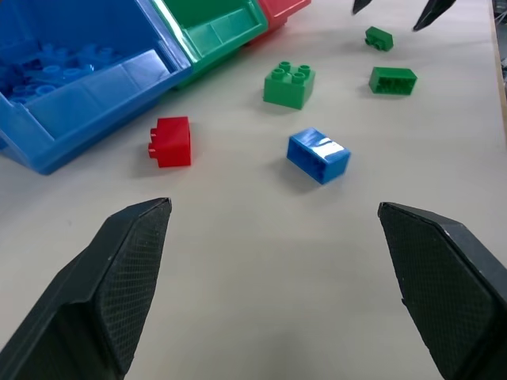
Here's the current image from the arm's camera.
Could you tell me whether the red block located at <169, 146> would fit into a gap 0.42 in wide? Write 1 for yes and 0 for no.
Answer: 0
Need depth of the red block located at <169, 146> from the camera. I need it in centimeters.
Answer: 18.5 cm.
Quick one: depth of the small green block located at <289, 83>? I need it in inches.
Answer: 9.4 in.
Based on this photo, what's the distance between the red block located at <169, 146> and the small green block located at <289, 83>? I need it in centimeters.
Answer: 11.0 cm.
